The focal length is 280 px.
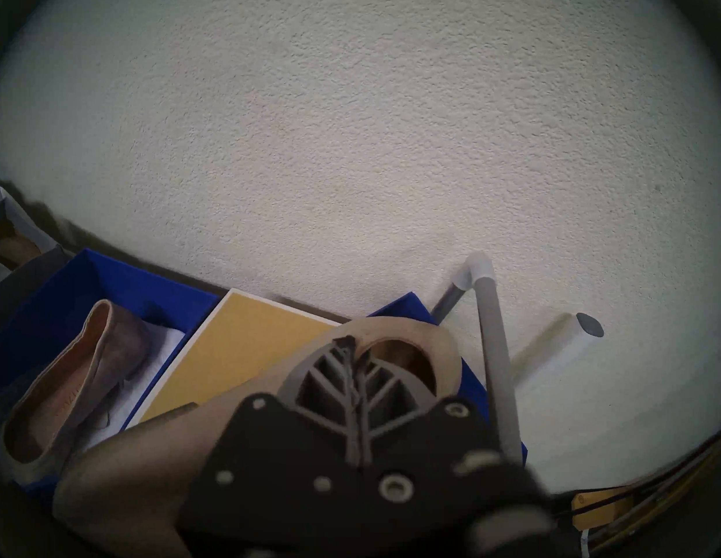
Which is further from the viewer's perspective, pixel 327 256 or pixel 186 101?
pixel 327 256

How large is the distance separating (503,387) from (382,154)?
0.164 m

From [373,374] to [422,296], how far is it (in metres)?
0.191

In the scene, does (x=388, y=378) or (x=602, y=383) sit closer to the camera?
(x=388, y=378)

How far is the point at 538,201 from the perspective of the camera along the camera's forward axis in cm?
19.5

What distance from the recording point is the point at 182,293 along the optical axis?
9.81 inches

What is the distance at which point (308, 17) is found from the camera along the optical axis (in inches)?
5.66

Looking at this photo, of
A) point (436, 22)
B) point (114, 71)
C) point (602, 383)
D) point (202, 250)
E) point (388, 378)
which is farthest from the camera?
point (602, 383)

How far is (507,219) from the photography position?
210 mm

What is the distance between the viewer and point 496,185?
194 mm

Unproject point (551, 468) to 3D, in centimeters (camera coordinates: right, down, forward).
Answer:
(41.0, 40.9, 52.1)

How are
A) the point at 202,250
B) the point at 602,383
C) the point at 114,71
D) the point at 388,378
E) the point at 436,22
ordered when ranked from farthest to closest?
the point at 602,383, the point at 202,250, the point at 114,71, the point at 436,22, the point at 388,378

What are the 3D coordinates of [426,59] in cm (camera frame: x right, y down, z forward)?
(4.0, -13.0, 15.0)

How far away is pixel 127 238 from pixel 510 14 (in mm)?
436

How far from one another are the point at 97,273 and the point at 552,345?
476 mm

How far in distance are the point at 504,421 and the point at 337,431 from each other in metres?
0.085

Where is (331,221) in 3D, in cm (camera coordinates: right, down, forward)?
(-2.5, -5.0, 24.4)

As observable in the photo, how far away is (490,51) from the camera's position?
13.9 cm

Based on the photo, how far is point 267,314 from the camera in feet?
0.760

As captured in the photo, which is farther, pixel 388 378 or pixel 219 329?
pixel 219 329

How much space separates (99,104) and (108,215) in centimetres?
14.4

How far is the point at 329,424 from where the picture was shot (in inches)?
2.95

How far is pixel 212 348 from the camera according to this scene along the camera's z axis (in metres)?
0.197
